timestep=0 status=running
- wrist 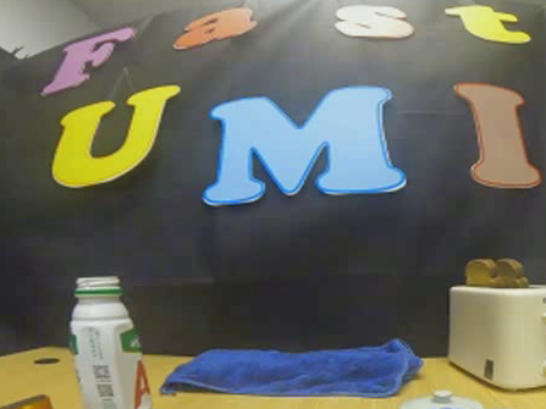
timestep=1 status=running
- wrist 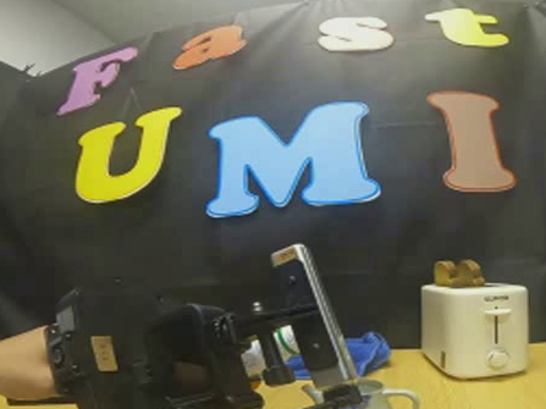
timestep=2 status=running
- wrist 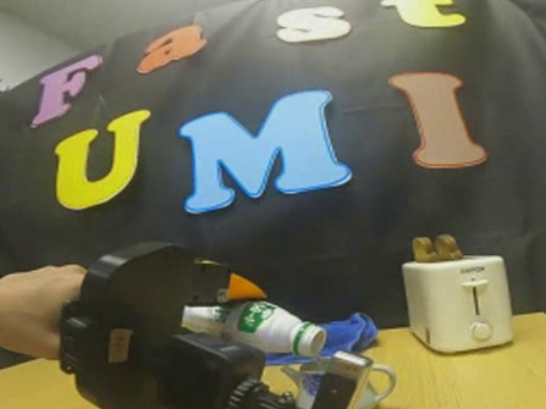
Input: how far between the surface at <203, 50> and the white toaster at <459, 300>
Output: 0.91 meters
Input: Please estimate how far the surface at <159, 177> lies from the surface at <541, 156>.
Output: 0.86 meters
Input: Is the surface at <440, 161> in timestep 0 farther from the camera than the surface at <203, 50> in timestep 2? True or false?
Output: false
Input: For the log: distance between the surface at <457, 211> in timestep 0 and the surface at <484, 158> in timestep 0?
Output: 0.15 meters
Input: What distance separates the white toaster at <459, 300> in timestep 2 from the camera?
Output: 0.45 meters
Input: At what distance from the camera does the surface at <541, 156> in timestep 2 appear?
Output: 0.64 meters
